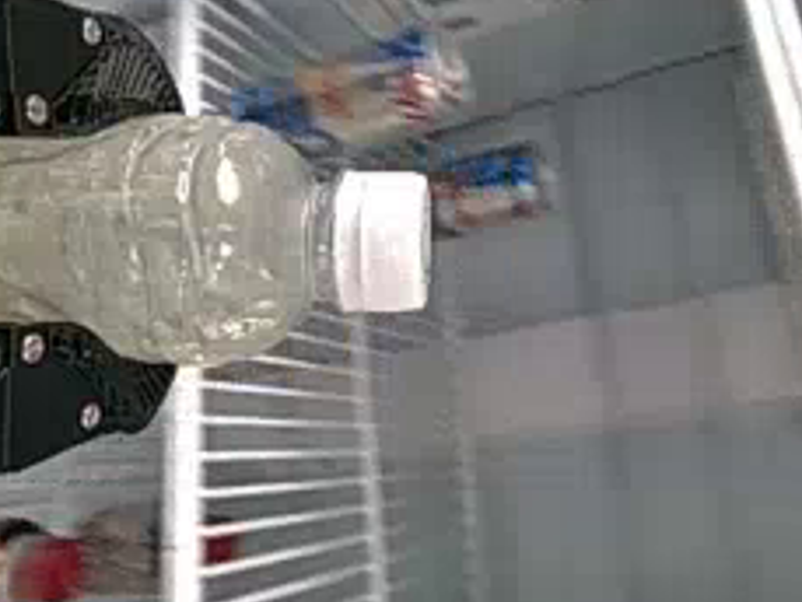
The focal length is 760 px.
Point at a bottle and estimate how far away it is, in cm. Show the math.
Position in the image: (159, 232)
Edges: (110, 131), (110, 344)
Size in pixels = 344 − 131 = 213 px
Real size ≈ 4.1 cm
Depth = focal length × real size / size in pixels = 760 × 4.1 / 213 = 14.6 cm
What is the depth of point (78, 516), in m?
0.631
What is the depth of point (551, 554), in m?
0.607
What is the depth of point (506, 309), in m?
0.672
